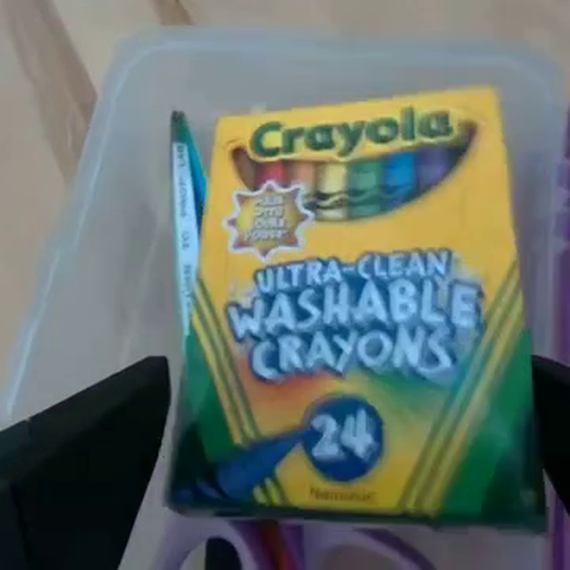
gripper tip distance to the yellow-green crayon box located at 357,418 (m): 0.011
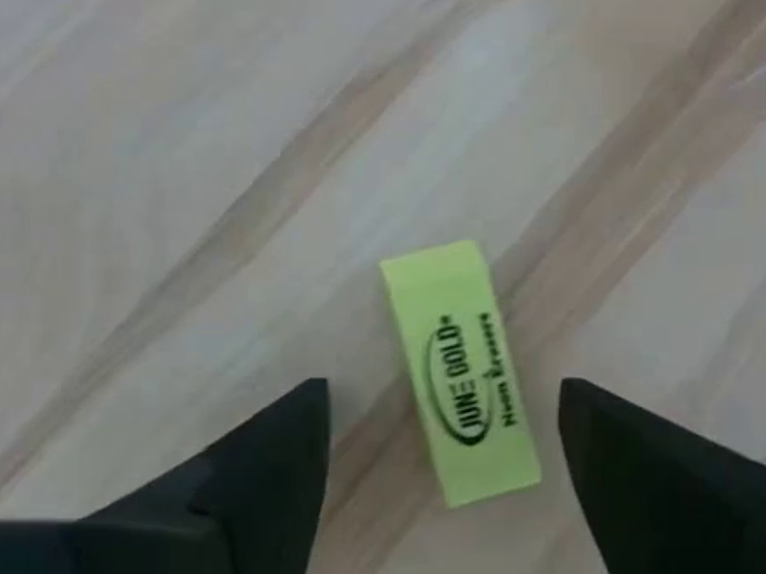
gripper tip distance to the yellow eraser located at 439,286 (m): 0.023
